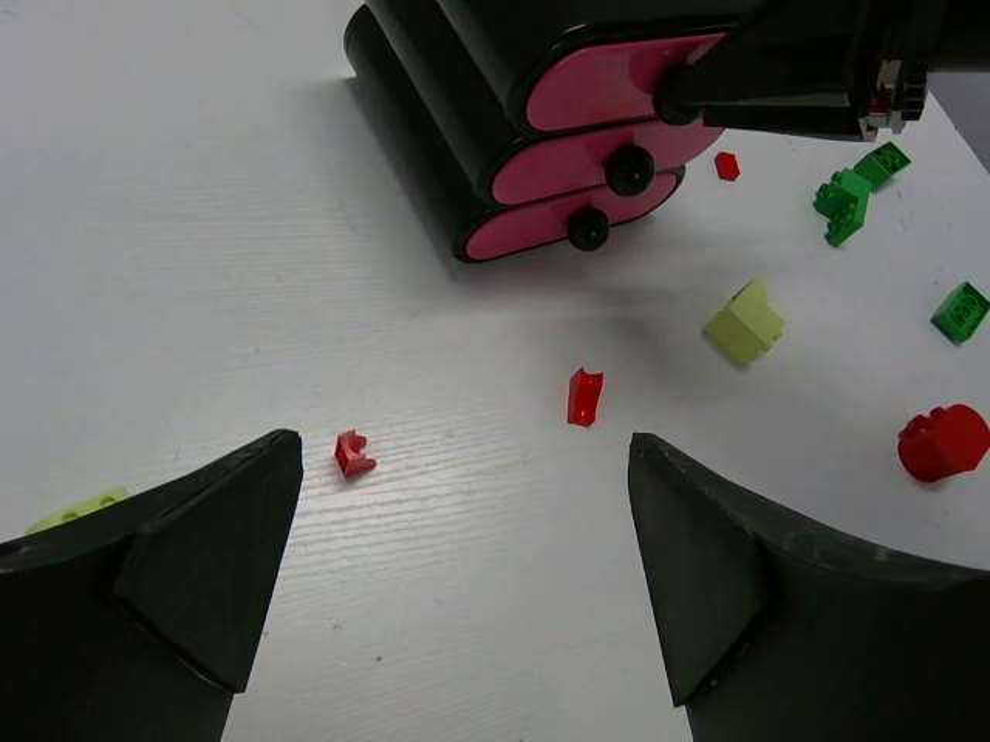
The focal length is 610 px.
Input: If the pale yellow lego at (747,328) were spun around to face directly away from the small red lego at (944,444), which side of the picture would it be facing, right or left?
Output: left
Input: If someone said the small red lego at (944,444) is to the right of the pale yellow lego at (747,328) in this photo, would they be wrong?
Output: no
